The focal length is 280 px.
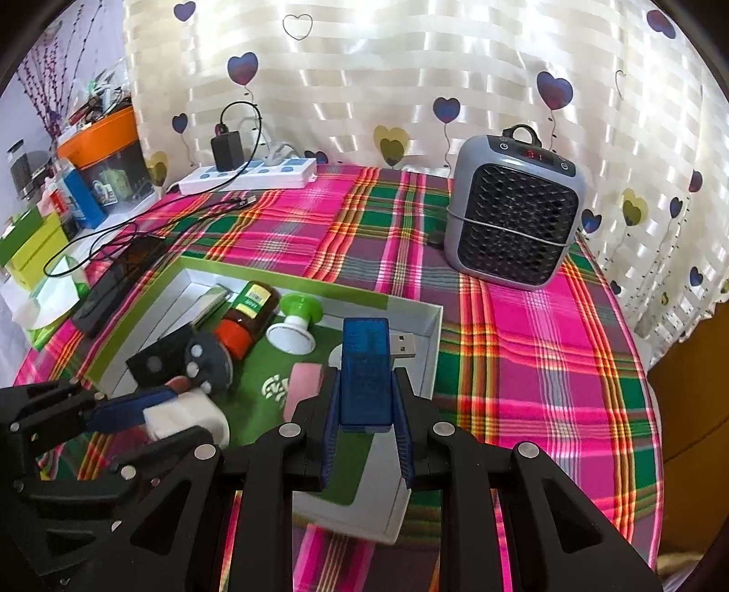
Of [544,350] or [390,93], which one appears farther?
[390,93]

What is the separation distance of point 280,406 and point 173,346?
9.0cm

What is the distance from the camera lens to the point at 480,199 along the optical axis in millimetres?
195

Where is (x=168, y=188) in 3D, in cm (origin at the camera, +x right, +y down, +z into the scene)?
(-39.6, -24.0, 43.6)

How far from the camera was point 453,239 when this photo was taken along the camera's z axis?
0.757ft

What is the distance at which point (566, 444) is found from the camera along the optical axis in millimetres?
141

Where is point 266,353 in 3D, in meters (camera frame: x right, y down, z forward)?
(-0.070, 0.035, 0.195)

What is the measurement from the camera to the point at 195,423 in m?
0.111

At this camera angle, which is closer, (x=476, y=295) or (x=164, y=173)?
(x=476, y=295)

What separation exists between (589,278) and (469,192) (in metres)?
0.219

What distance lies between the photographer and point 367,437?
0.511ft

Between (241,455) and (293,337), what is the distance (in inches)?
4.38

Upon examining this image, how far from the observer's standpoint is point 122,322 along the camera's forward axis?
169 millimetres

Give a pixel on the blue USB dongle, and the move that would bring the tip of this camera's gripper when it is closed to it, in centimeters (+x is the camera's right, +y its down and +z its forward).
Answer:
(365, 373), offset (0.0, -0.8, -1.4)

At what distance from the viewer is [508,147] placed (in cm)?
16.5

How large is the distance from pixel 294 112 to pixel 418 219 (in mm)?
295

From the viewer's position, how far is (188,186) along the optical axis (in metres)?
0.397
